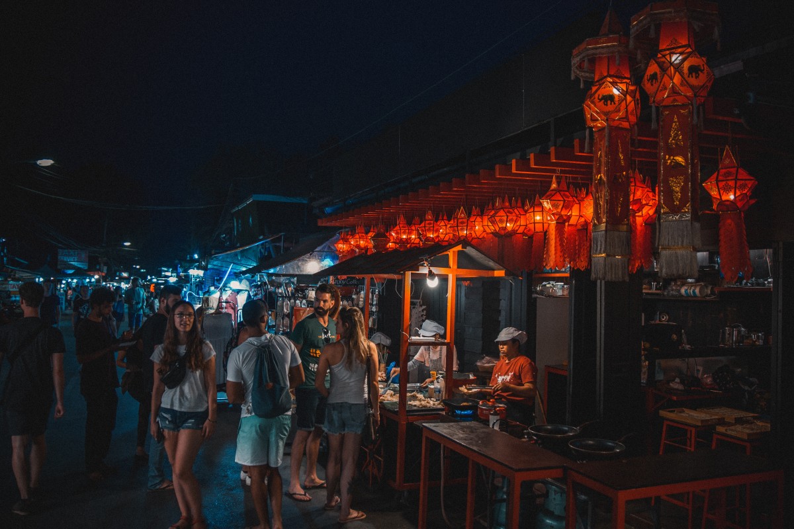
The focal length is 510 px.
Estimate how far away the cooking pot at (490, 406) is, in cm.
640.6
